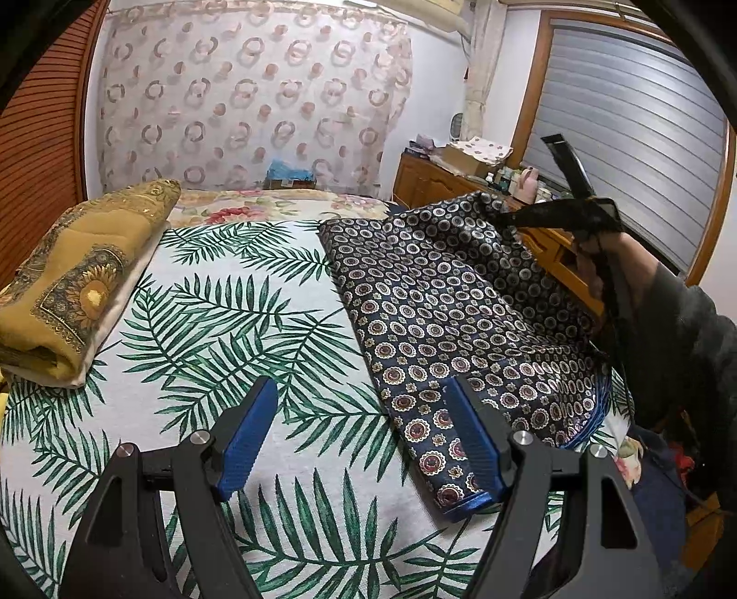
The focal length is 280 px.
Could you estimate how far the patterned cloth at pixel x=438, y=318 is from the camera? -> From where the picture was taken, the patterned cloth at pixel x=438, y=318 is about 26.4cm away.
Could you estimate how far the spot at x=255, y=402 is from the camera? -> From where the picture was taken, the spot at x=255, y=402 is about 9.5cm away.
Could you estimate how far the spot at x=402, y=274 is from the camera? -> From where the picture was taken, the spot at x=402, y=274 is about 30.6cm away.
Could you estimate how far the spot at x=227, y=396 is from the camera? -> From where the picture was taken, the spot at x=227, y=396 is about 17.0cm away.
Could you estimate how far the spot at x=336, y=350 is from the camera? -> From where the picture was taken, the spot at x=336, y=350 is about 22.5cm away.
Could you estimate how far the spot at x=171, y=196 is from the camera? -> From where the picture was taken, the spot at x=171, y=196 is about 29.1cm away.
